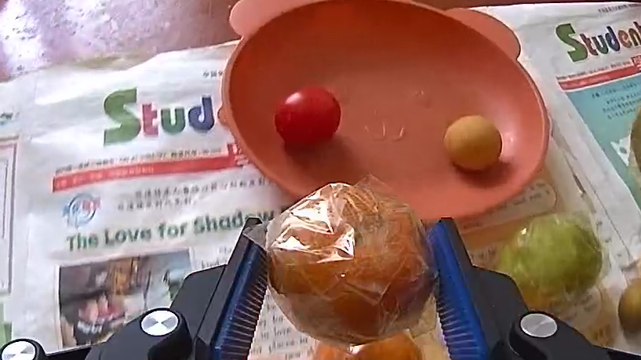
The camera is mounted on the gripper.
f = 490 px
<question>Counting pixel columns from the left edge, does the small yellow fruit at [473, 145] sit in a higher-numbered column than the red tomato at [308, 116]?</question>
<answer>Yes.</answer>
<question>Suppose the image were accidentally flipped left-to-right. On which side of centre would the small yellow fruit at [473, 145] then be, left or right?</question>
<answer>Left.</answer>
